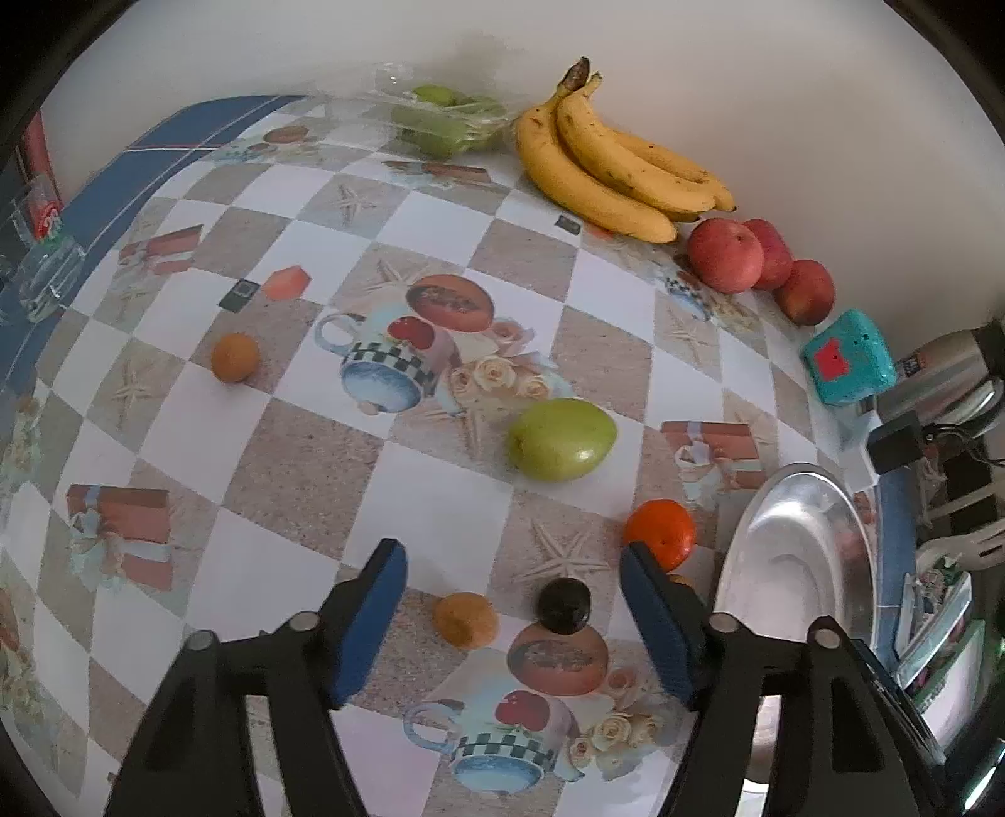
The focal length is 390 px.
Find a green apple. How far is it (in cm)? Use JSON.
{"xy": [561, 440], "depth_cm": 16.7}
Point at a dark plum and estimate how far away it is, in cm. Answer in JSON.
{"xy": [564, 604], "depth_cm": 15.5}
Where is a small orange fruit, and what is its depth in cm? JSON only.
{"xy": [235, 357], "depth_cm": 15.2}
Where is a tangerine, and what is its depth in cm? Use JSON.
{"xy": [660, 531], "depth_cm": 17.1}
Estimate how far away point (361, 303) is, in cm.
20.1
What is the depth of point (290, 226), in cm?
20.5
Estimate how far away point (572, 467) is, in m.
0.171
